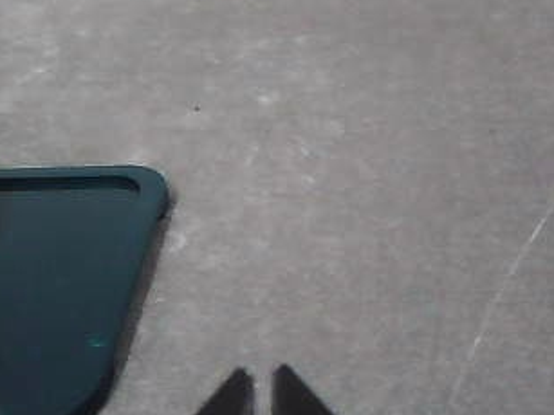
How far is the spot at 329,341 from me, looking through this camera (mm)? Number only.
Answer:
293
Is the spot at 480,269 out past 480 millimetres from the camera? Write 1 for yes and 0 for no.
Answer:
0
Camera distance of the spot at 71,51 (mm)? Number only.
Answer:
528
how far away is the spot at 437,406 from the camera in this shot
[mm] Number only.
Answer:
266
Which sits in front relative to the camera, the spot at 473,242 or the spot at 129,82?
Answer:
spot at 473,242
